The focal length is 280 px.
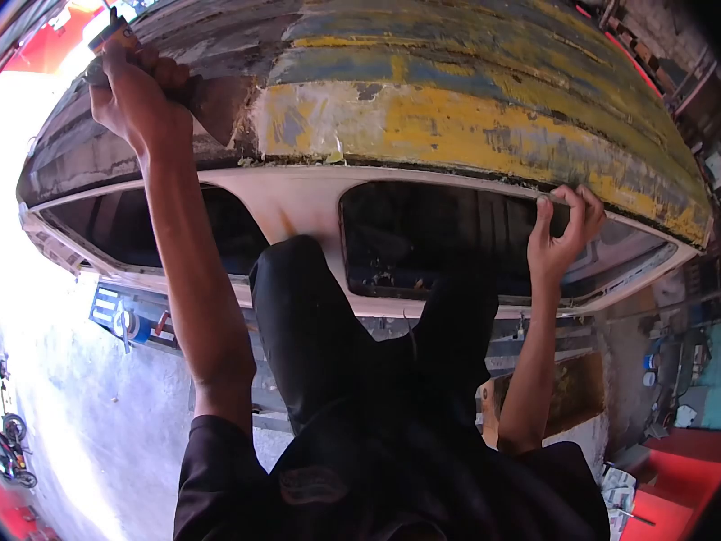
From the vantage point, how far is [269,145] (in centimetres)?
27.5

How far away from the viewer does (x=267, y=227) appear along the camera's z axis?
1.408 feet

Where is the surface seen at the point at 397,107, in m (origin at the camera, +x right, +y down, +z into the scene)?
(0.039, -0.166, 0.246)

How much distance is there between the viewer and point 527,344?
0.338m

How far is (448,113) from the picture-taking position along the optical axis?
24.4 centimetres

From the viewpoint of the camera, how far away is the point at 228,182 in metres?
0.329

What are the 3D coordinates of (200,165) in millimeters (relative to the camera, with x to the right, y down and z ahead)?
(-199, -133, 288)

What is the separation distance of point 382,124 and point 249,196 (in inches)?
8.16

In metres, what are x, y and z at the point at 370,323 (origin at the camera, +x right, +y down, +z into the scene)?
(0.033, 0.166, 0.870)

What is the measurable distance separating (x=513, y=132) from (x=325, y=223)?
0.283 meters

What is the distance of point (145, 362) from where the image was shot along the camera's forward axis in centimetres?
185.0

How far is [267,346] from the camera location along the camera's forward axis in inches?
16.35

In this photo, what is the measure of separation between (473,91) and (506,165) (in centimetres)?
9.1

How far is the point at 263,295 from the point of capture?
416mm

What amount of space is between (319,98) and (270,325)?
0.324 m

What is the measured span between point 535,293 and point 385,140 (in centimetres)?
27.0

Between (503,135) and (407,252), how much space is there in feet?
2.057

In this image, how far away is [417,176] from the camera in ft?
0.925
